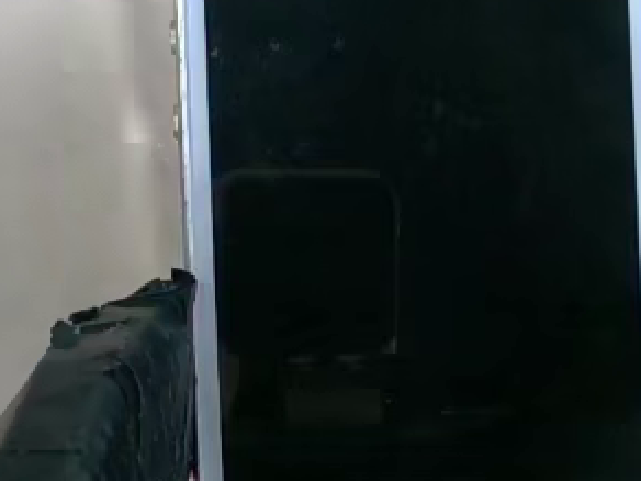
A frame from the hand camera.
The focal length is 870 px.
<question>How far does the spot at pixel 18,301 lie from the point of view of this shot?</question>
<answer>11.8cm</answer>
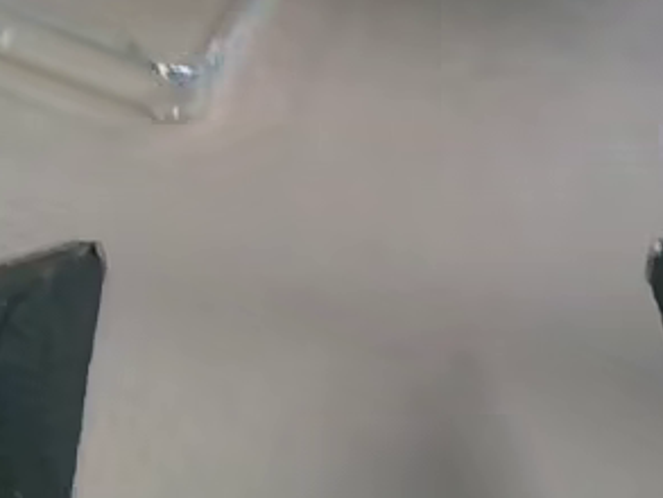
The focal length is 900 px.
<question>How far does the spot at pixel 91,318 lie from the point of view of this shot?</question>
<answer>9.8cm</answer>
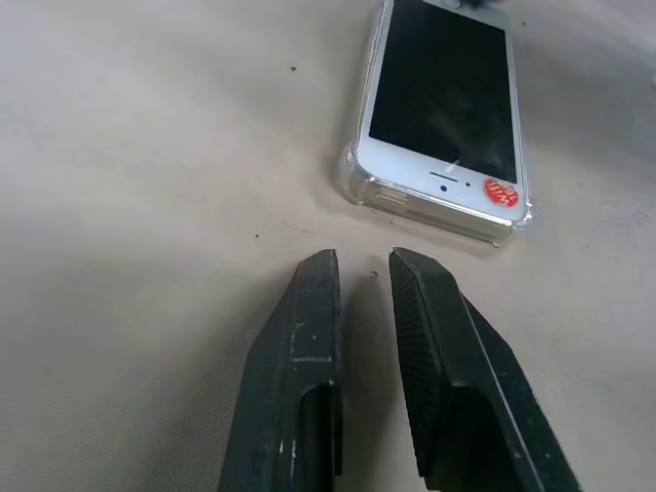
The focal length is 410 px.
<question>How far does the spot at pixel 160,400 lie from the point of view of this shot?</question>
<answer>8.7cm</answer>
